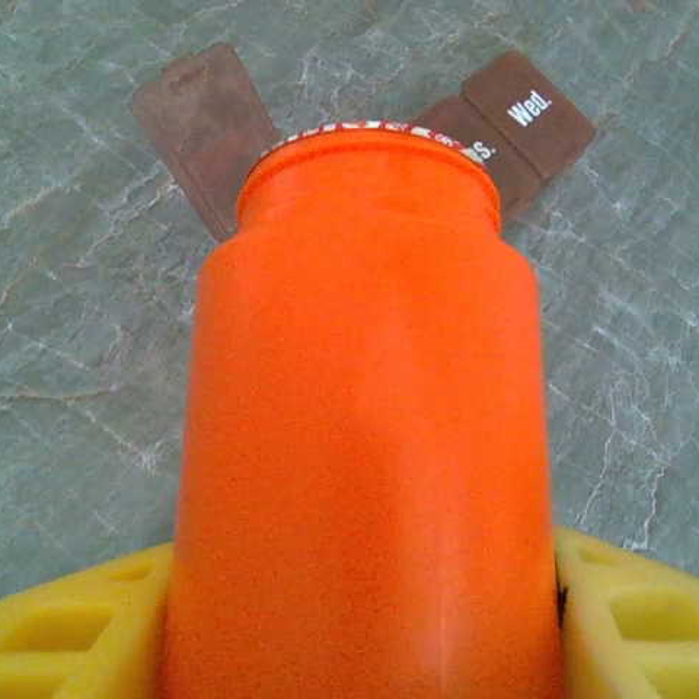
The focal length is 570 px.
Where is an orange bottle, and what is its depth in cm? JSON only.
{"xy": [363, 546], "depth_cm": 6.0}
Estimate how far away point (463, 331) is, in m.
0.068
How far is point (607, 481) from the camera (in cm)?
16.7
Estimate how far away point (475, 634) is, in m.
0.060
